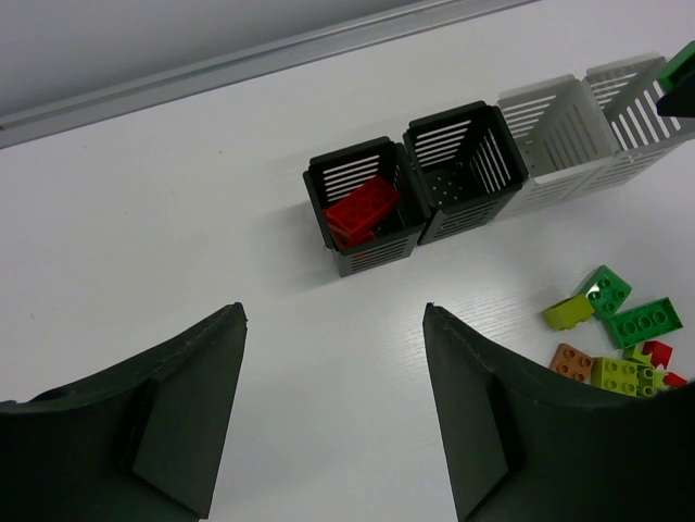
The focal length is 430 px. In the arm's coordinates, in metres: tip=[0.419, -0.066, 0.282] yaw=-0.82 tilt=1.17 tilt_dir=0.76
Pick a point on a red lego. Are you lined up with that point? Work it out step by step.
Red lego: at (655, 348)
Where the gripper would land if it went straight down: (351, 365)
Gap right in the picture ≈ 0.286 m
Gap up in the picture ≈ 0.012 m
Picture right, in the arm's axes = (cos(yaw), sin(yaw)) = (cos(-0.82), sin(-0.82)) = (0.682, -0.731)
Picture up, in the arm's axes = (-sin(yaw), cos(yaw)) = (0.731, 0.682)
Move = gap right × picture right + gap up × picture up = 0.286 × (0.682, -0.731) + 0.012 × (0.731, 0.682) = (0.204, -0.201) m
New position = tip + move = (0.419, -0.066) + (0.204, -0.201) = (0.623, -0.267) m
Length of the move = √(0.204² + (-0.201)²) = 0.286 m
Lined up (within 0.02 m)? 0.286 ≥ 0.02, so no
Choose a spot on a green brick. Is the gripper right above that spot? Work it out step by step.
Green brick: at (633, 326)
Where the gripper would land if it went straight down: (351, 365)
Gap right in the picture ≈ 0.273 m
Gap up in the picture ≈ 0.033 m
Picture right, in the arm's axes = (cos(yaw), sin(yaw)) = (cos(-0.82), sin(-0.82)) = (0.682, -0.731)
Picture up, in the arm's axes = (-sin(yaw), cos(yaw)) = (0.731, 0.682)
Move = gap right × picture right + gap up × picture up = 0.273 × (0.682, -0.731) + 0.033 × (0.731, 0.682) = (0.210, -0.177) m
New position = tip + move = (0.419, -0.066) + (0.210, -0.177) = (0.629, -0.243) m
Length of the move = √(0.210² + (-0.177)²) = 0.275 m
Lined up (within 0.02 m)? 0.275 ≥ 0.02, so no
